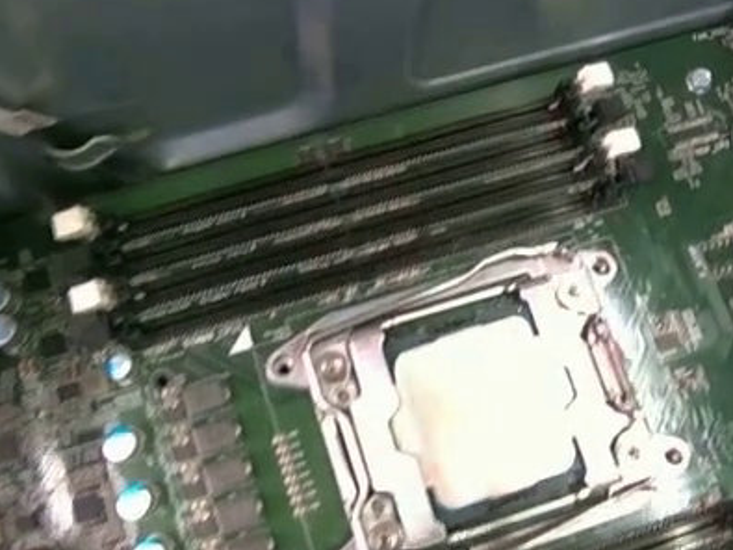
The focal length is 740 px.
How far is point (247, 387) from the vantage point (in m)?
0.20

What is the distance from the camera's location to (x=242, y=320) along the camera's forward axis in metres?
0.20

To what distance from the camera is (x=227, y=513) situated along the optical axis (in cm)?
18.5

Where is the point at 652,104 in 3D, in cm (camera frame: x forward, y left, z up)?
(22.3, -8.8, 5.2)

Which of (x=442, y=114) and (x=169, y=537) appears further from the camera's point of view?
(x=442, y=114)

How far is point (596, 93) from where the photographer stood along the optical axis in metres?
0.21

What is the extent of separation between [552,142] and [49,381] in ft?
0.51

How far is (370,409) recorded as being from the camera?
0.631 feet

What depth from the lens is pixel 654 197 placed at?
0.22 metres

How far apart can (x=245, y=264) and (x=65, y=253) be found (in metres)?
0.05

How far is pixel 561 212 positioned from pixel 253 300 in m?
0.09

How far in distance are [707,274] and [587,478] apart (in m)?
0.07

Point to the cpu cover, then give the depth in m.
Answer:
(347, 405), 0.196 m

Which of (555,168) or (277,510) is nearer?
(277,510)

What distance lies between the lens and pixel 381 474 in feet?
0.62

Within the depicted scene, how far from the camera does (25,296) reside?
0.20m

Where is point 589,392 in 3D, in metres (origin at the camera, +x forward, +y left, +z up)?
(0.195, -0.060, -0.032)
